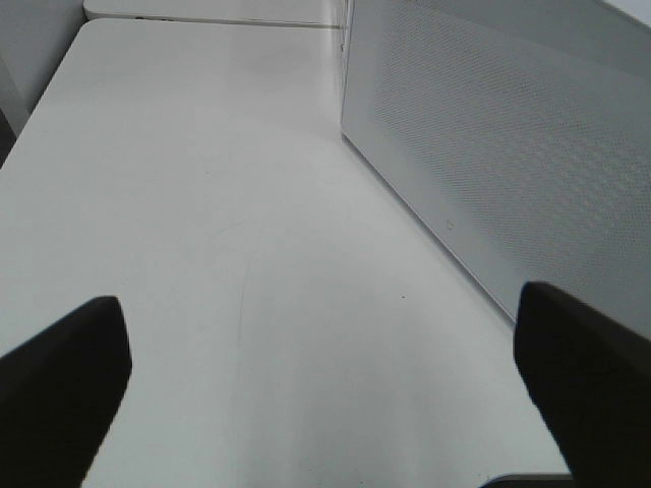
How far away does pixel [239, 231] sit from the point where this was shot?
458 millimeters.

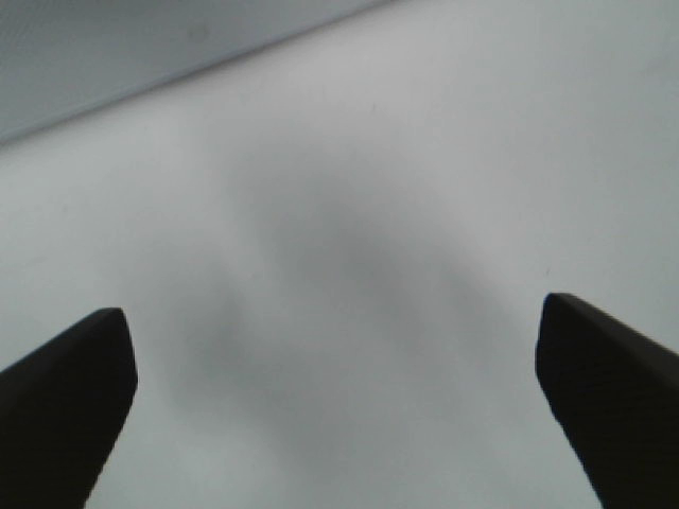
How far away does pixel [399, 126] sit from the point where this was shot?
263 millimeters.

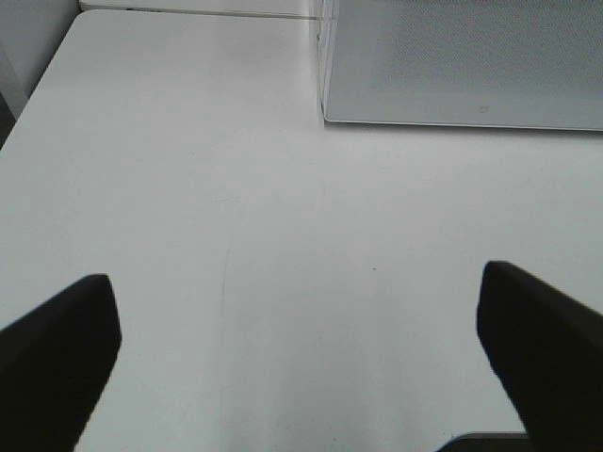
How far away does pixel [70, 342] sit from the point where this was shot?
98 millimeters.

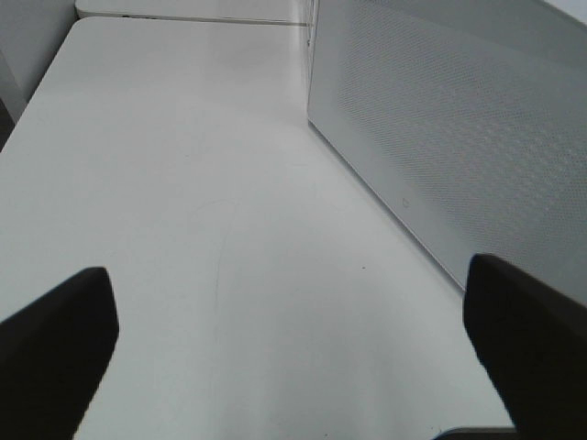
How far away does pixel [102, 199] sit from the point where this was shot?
459 millimeters.

